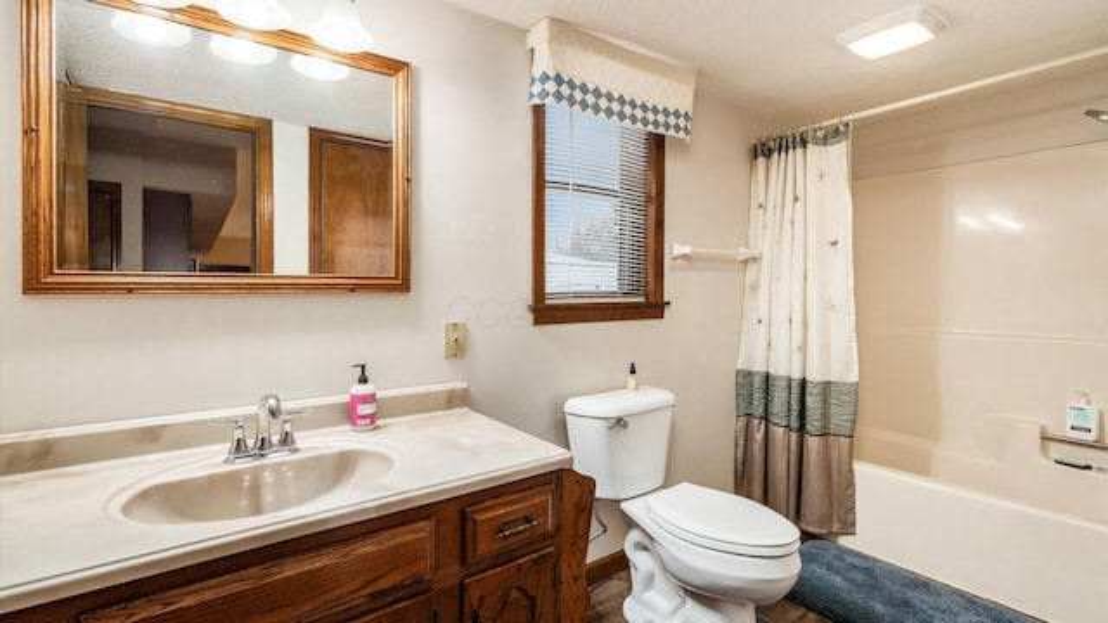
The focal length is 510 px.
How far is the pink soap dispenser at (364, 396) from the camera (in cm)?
138.0
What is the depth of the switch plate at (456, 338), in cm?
165.2
